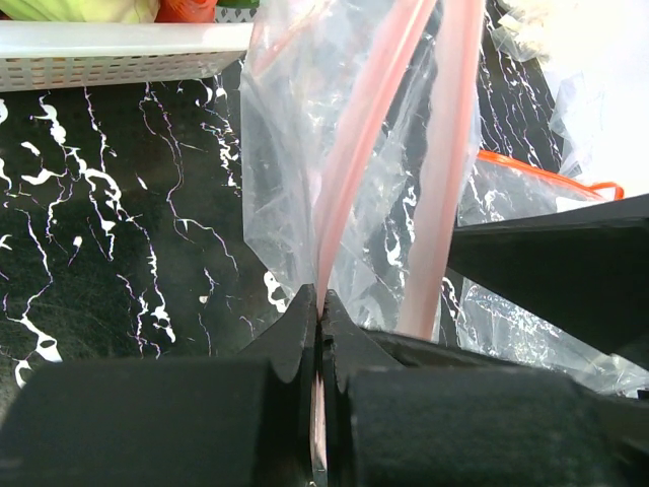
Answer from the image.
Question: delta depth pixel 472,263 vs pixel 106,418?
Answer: The difference in camera distance, pixel 472,263 minus pixel 106,418, is 4.3 inches.

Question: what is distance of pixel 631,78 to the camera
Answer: The distance between the lens and pixel 631,78 is 23.6 inches.

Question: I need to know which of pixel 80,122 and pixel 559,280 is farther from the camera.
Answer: Measured from the camera, the farther of pixel 80,122 and pixel 559,280 is pixel 80,122.

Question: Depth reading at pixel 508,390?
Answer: Along the camera's viewing axis, pixel 508,390 is 1.3 inches out.

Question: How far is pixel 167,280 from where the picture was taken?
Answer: The scene depth at pixel 167,280 is 11.1 inches.

